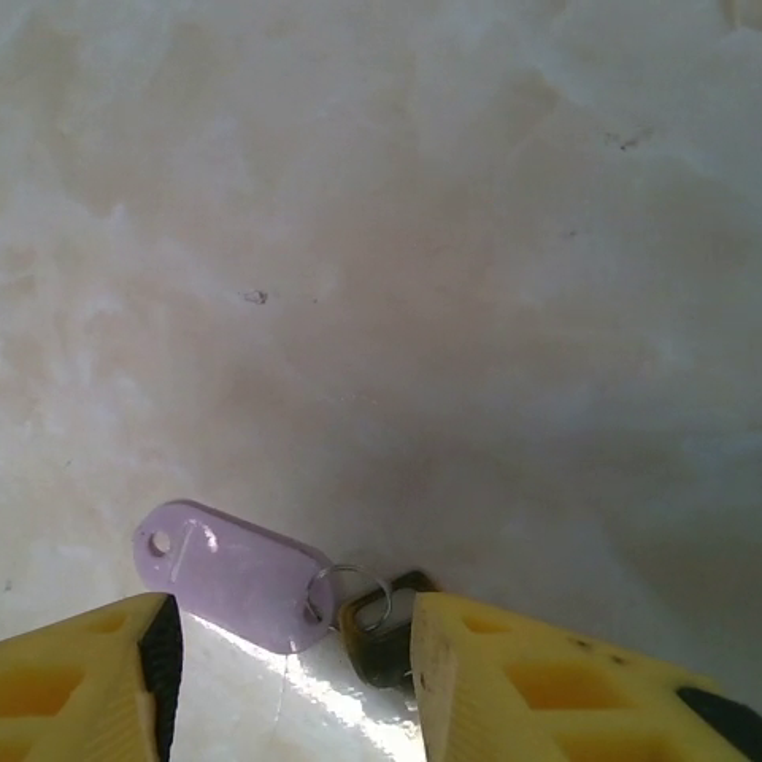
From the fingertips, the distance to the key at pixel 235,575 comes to 0.047 m.
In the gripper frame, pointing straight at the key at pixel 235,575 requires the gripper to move down.
